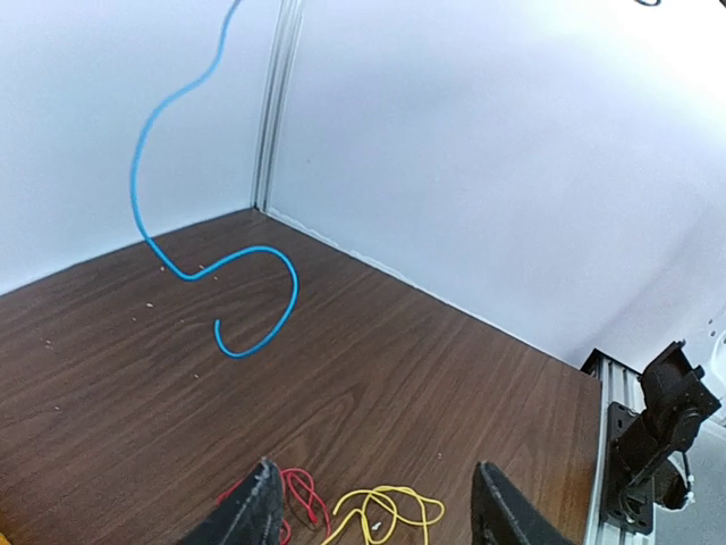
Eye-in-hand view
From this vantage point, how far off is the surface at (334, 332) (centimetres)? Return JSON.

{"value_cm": 46.3}

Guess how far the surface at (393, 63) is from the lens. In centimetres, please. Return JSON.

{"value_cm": 55.0}

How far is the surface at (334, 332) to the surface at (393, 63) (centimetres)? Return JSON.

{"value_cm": 43.3}

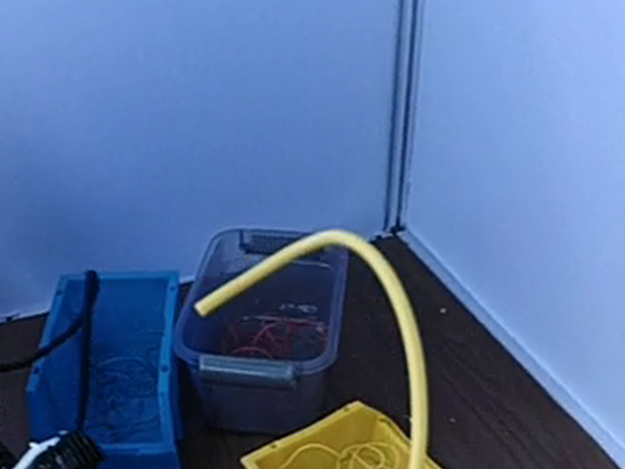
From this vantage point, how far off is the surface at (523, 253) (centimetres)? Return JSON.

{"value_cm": 81.3}

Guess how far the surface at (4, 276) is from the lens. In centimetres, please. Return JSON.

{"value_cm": 90.5}

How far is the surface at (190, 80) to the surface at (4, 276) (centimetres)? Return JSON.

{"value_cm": 40.1}

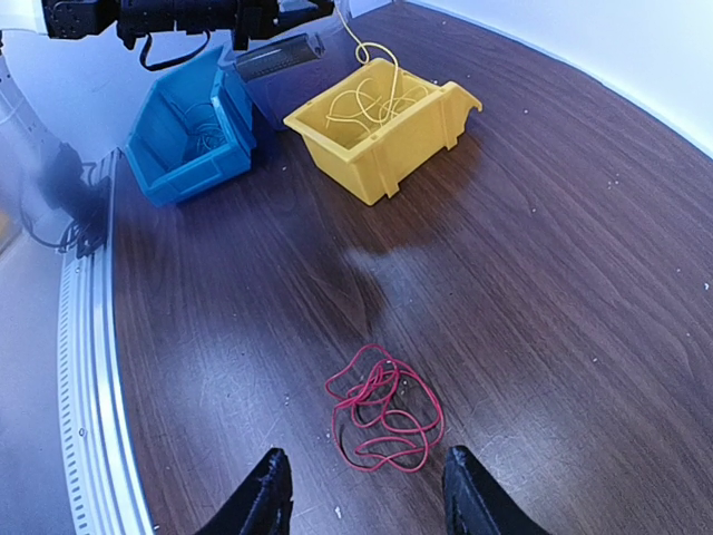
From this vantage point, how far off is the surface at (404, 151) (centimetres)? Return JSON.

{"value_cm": 35.4}

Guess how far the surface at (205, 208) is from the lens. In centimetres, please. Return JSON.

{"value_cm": 46.1}

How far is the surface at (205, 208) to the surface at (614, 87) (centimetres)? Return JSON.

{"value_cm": 56.8}

